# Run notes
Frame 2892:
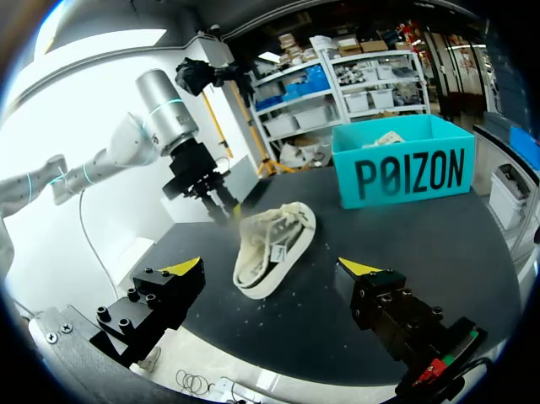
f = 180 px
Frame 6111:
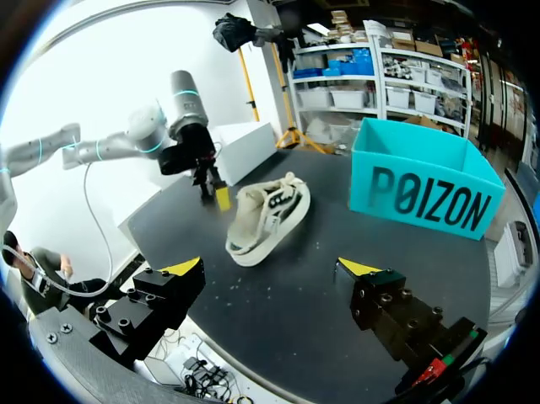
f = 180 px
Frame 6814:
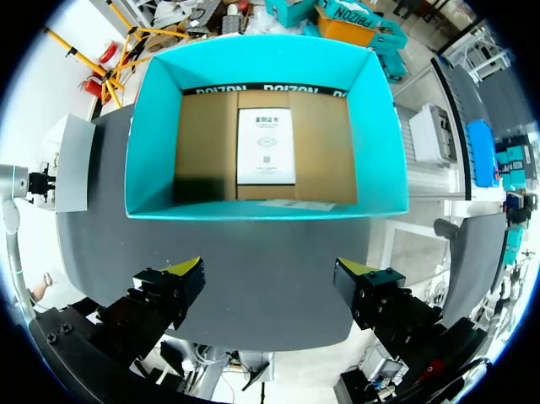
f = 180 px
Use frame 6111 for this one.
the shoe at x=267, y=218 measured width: 14 cm
